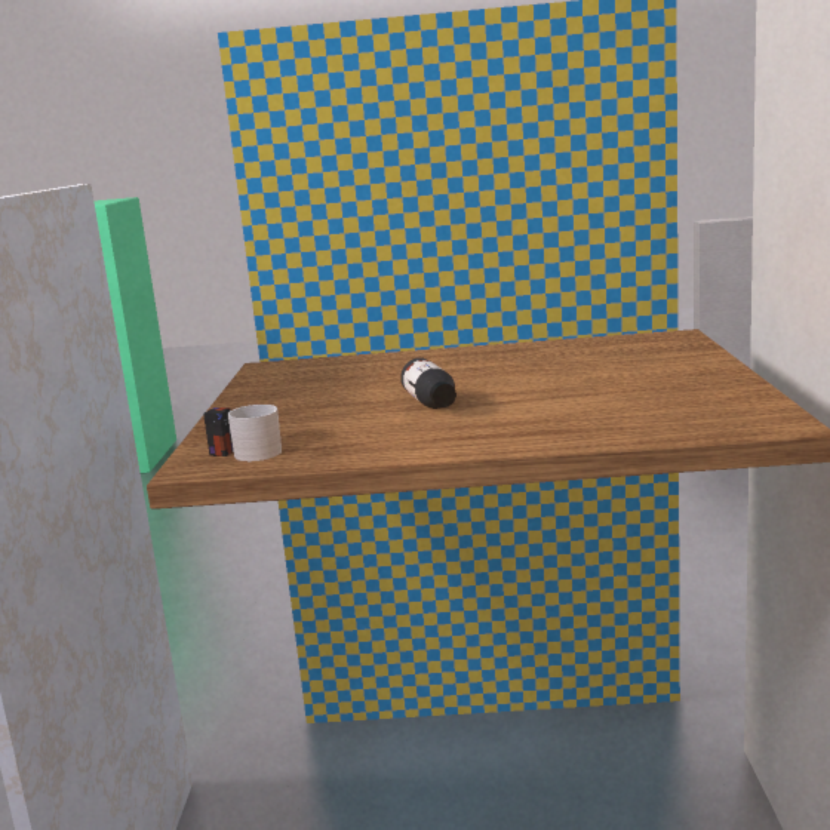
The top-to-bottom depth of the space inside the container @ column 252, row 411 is 4.7 centimeters.
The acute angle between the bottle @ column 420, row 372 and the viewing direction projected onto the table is 15 degrees.
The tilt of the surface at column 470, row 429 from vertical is 90 degrees.
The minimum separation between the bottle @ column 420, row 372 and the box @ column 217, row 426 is 23.6 centimeters.
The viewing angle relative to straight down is 74 degrees.
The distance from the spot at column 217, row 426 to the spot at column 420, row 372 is 27.1 centimeters.
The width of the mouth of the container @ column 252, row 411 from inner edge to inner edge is 5.2 centimeters.
